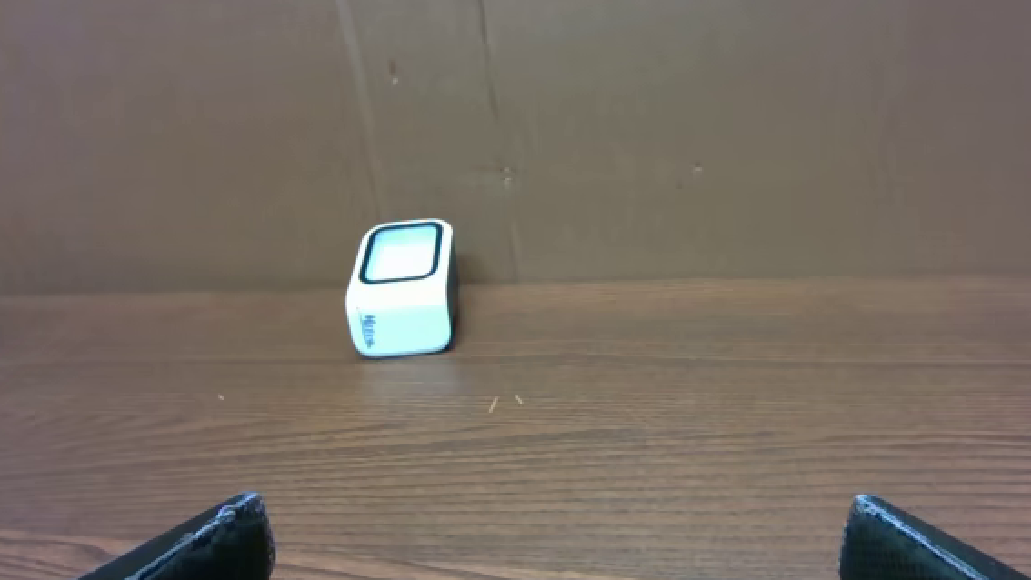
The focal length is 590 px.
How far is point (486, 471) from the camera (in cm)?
38.3
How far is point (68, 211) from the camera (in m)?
0.743
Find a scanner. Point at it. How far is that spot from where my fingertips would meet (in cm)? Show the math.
Where the fingertips would meet: pixel (551, 526), depth ≈ 9.5 cm
Scanner: pixel (404, 288), depth ≈ 51.6 cm
Ahead = object depth − fingertip depth = 51.6 − 9.5 = 42.1 cm
Right of the fingertips ≈ -12.9 cm
Down from the fingertips ≈ -5.4 cm
Total distance = √(ahead² + right² + down²) = √(42.1² + (-12.9)² + (-5.4)²) = 44.4 cm
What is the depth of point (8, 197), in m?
0.753
